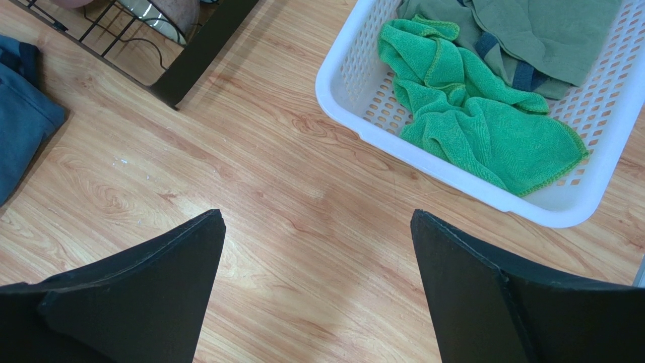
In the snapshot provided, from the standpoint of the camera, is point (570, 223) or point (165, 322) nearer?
point (165, 322)

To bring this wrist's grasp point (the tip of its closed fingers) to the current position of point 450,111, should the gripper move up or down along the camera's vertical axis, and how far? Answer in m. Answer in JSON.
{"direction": "up", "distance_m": 0.086}

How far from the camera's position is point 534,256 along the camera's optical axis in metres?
0.362

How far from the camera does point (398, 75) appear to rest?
0.364 m

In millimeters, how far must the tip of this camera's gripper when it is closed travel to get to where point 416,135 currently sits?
207

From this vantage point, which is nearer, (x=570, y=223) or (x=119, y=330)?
(x=119, y=330)

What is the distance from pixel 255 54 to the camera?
419mm

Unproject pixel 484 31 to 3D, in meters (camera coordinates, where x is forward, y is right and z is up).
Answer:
(0.354, 0.183, 0.164)

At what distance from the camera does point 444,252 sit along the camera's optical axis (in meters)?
0.110

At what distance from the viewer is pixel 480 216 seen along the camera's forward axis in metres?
0.372

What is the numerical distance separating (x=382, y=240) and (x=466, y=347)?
280mm

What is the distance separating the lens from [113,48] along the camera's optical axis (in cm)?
42.6

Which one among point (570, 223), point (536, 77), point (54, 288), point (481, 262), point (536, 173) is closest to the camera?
point (54, 288)

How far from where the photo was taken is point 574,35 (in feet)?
1.097

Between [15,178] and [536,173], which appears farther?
[15,178]

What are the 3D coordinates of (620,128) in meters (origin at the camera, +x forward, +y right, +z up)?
(0.277, 0.260, 0.044)

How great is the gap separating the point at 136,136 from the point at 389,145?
1.033 feet

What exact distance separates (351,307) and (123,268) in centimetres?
31.4

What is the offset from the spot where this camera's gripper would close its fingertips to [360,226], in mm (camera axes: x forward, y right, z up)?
(226, 49, -36)

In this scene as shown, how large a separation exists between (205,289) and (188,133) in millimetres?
318

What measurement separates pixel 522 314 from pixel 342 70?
0.280m

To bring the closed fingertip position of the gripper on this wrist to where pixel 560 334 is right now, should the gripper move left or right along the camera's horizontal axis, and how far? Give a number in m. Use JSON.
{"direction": "right", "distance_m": 0.044}

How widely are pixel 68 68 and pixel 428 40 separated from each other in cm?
45.5

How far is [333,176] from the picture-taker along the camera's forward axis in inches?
15.22

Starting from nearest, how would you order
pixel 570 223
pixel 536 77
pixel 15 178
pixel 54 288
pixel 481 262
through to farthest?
1. pixel 54 288
2. pixel 481 262
3. pixel 570 223
4. pixel 536 77
5. pixel 15 178

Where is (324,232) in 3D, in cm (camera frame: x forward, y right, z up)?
(37.5, 0.7, -6.0)

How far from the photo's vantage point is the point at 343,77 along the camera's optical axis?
1.056 feet
